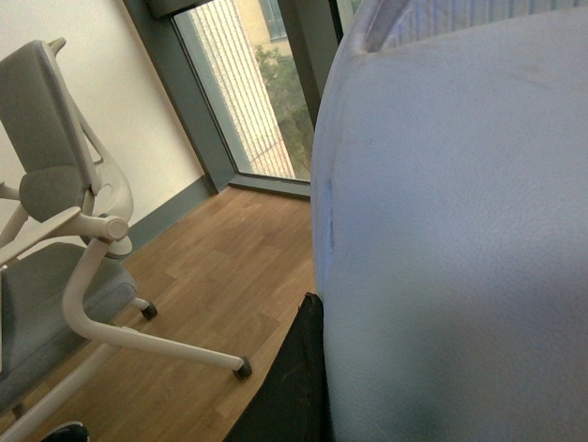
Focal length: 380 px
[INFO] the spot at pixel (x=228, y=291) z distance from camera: 115.4 centimeters
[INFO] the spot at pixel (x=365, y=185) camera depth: 7.4 centimeters
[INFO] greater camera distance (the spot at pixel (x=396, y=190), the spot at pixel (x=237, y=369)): the spot at pixel (x=237, y=369)
